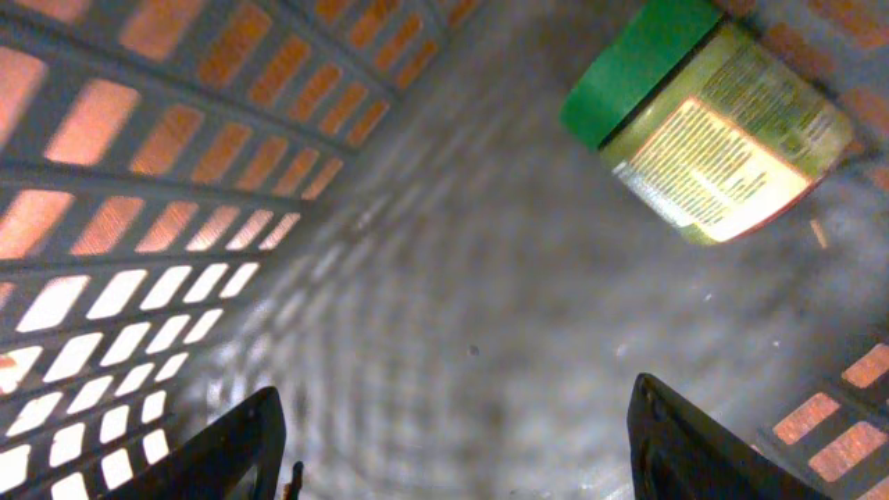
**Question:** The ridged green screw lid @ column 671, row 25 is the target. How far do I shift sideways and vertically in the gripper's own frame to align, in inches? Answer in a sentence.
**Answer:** It's 3.0 inches to the right and 2.9 inches up in the gripper's frame.

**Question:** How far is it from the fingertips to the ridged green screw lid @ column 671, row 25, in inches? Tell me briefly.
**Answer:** 5.7 inches.

